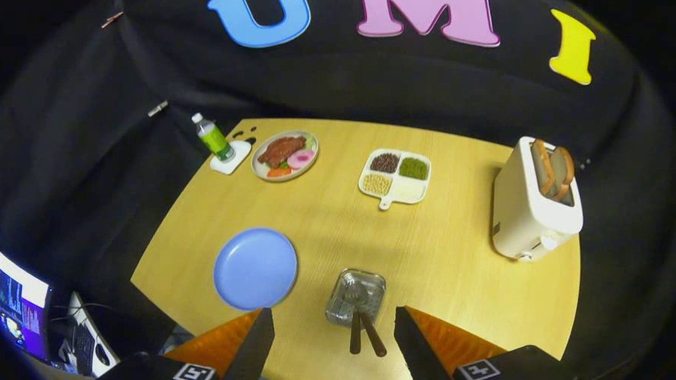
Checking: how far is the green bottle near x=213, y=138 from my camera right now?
Its depth is about 0.645 m.
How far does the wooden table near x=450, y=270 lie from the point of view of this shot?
Somewhere near 0.389 m.
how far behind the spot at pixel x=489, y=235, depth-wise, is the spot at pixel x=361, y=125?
It's 0.311 m farther away.
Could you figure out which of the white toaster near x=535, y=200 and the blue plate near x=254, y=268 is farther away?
Probably the blue plate.
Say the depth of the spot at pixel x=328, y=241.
Estimated at 0.487 m.
